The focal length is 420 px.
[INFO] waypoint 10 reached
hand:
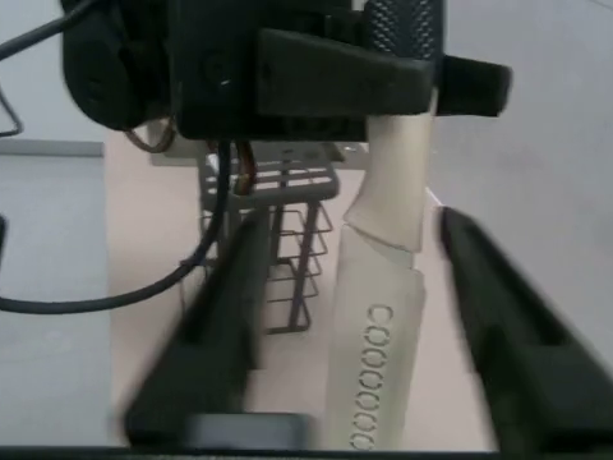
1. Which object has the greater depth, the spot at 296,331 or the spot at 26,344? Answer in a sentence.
The more distant is the spot at 26,344.
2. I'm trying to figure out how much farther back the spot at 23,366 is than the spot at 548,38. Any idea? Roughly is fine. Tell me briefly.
Looks like 0.6 m.
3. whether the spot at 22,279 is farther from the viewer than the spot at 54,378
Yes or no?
yes
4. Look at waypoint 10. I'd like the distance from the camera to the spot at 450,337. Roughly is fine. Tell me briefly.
0.6 m or so.
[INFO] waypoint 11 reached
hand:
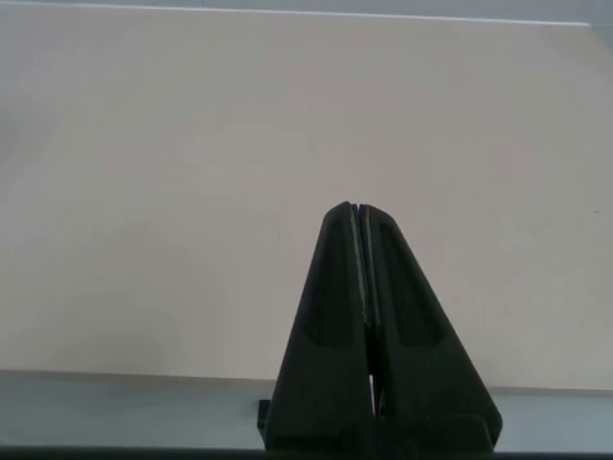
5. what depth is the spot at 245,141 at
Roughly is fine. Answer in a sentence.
I'd estimate 0.5 m.
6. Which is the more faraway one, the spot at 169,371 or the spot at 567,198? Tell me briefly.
Farther: the spot at 567,198
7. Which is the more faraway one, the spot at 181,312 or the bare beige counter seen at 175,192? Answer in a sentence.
The bare beige counter seen at 175,192 lies farther out.
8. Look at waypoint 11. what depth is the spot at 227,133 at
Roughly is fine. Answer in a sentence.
It's about 0.5 m away.
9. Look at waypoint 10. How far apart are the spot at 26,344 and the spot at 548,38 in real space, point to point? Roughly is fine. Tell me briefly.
Straight line: 1.5 m.
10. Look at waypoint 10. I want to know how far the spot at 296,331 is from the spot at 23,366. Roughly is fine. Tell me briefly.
Just about 1.1 m.
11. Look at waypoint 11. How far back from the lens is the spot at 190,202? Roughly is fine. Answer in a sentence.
The spot at 190,202 sits about 0.4 m away.
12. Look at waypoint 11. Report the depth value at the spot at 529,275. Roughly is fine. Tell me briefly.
0.4 m.
